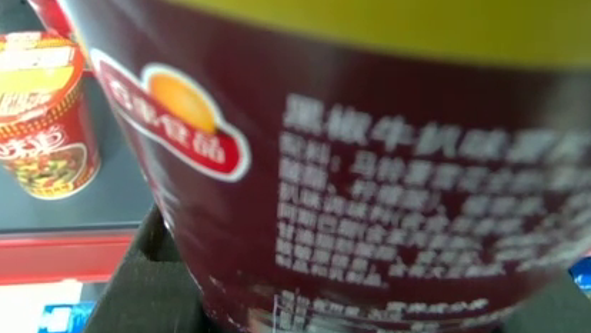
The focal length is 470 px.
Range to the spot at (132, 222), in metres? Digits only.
0.353
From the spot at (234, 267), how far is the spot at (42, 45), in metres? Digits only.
0.319
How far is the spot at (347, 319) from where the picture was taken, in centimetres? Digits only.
6.8
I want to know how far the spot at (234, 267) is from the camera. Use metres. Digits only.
0.064
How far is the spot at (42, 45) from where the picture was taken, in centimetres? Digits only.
31.8
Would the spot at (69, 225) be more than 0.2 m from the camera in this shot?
yes
